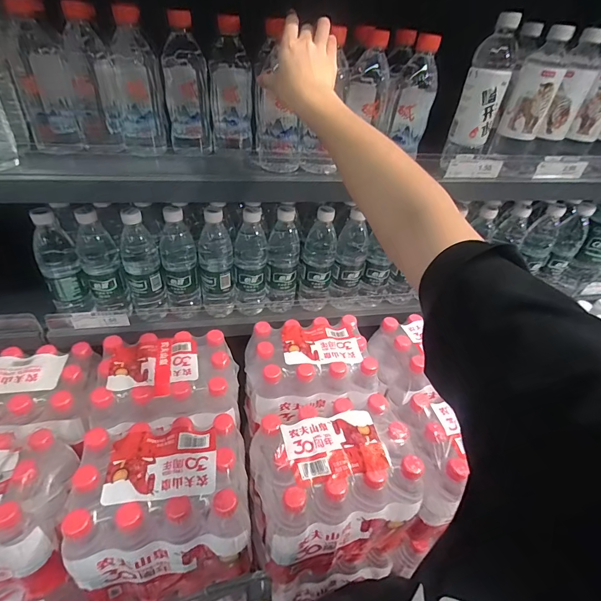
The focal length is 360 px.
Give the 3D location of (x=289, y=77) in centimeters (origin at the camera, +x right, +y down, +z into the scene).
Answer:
(-1.4, -26.7, 44.6)

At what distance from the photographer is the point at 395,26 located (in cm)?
59.0

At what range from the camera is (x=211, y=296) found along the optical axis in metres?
0.752

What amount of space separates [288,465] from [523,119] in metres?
0.664

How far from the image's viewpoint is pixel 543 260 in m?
0.857

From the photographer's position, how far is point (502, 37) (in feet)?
1.767

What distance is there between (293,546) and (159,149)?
2.152 ft

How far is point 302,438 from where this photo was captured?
54.7 cm

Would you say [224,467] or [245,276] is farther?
[245,276]

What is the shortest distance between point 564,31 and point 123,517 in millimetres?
907

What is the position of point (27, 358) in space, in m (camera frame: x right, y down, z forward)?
(-0.503, 0.108, 0.656)

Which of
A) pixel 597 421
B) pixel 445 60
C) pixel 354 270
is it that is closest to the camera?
pixel 597 421

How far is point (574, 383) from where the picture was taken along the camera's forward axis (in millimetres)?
179

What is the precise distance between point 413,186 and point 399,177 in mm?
16

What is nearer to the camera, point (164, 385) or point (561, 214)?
point (164, 385)

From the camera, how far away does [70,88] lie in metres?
0.557

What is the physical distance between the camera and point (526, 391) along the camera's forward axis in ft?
0.650

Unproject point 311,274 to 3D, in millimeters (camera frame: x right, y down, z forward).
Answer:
(22, -52, 745)

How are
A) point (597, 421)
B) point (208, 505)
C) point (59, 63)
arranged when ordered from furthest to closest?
point (59, 63), point (208, 505), point (597, 421)

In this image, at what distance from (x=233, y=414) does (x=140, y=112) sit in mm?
527

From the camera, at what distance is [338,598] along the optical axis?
537mm

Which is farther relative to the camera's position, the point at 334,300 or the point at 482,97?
the point at 334,300

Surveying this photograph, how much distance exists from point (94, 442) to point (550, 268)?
101.4 cm
